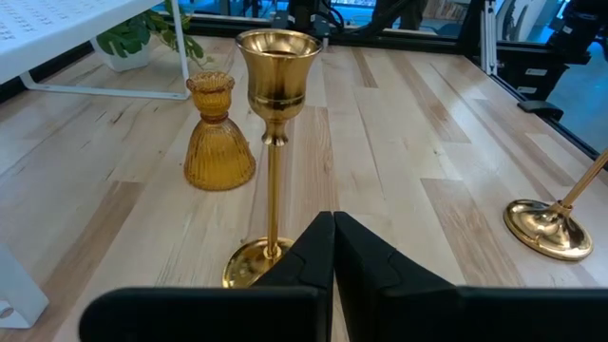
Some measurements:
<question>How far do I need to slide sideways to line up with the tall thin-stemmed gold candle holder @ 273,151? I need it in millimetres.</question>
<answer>Should be 27 mm to the left.</answer>
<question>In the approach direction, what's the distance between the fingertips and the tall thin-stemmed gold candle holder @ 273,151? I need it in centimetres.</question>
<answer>Approx. 5.4 cm.</answer>
